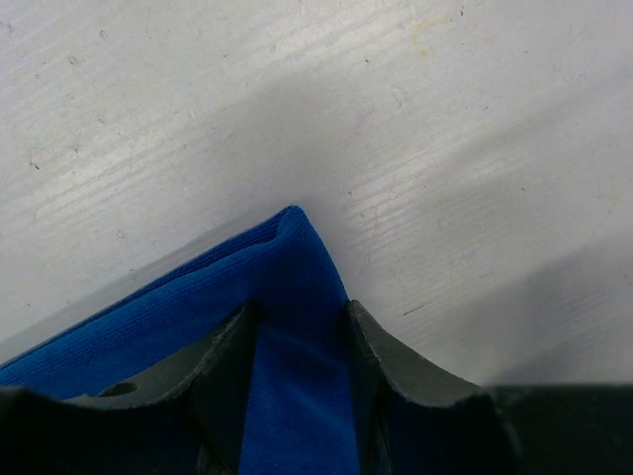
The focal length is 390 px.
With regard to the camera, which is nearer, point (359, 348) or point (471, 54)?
point (359, 348)

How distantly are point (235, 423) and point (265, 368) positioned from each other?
5.8cm

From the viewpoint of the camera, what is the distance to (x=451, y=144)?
14.6 centimetres

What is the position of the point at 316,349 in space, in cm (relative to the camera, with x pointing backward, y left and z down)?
(-16.1, 0.3, 4.6)

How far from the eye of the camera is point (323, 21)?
129mm

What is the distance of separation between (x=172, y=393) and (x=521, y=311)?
157 millimetres

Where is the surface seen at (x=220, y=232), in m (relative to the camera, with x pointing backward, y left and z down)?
(-0.151, 0.040, -0.003)

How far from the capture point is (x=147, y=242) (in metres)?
0.150

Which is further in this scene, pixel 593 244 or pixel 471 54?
pixel 593 244

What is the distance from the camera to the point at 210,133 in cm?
13.8

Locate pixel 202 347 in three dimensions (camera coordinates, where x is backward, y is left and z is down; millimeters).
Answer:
(-96, 30, 27)

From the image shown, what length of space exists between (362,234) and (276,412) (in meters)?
0.087

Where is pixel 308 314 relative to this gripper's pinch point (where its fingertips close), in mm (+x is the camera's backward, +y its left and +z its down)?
(-6, -2, 5)

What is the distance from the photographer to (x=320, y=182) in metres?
0.147

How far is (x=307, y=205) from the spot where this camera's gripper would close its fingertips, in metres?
0.038

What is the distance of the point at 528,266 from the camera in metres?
0.166

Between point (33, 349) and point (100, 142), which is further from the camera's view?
point (33, 349)

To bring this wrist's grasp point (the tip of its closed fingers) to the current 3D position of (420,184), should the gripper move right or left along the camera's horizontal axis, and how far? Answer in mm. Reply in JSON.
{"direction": "right", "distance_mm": 46}

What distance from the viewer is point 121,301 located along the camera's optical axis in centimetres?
15.7

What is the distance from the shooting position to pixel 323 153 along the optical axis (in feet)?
0.471

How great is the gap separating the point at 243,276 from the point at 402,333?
7.6 cm

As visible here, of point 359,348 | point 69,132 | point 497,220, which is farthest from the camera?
point 497,220

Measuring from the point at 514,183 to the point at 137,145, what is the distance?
14.4 cm

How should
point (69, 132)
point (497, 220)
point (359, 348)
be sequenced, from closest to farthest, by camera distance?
point (359, 348), point (69, 132), point (497, 220)

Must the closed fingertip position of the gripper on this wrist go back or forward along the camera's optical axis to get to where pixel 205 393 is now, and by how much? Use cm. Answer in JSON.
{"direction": "back", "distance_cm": 7.2}

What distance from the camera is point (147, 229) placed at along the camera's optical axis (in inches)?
5.85

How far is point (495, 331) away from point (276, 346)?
9.9 centimetres
